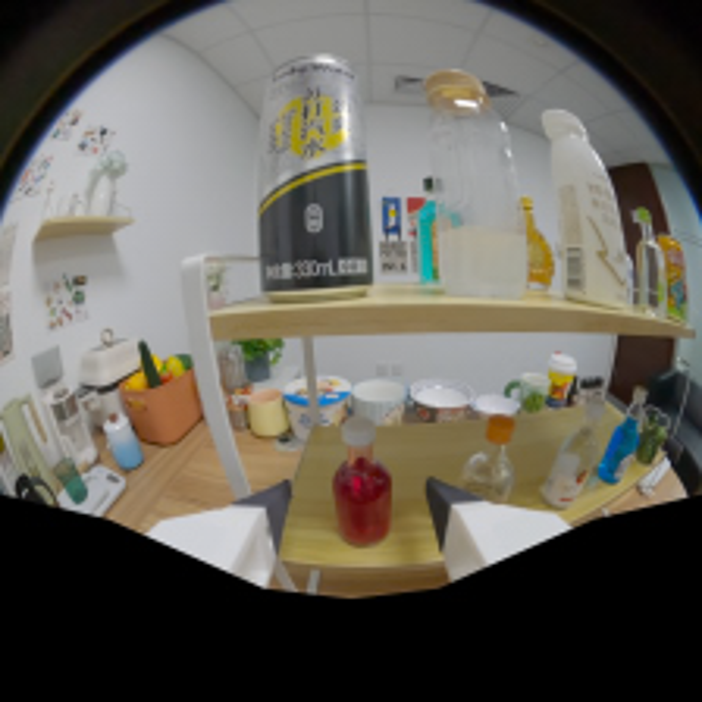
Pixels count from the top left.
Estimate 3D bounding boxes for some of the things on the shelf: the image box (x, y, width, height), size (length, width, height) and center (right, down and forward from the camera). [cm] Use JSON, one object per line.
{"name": "red liquid bottle", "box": [332, 417, 60, 128], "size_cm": [3.3, 2.9, 9.6], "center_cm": [0.9, 9.3, 15.2]}

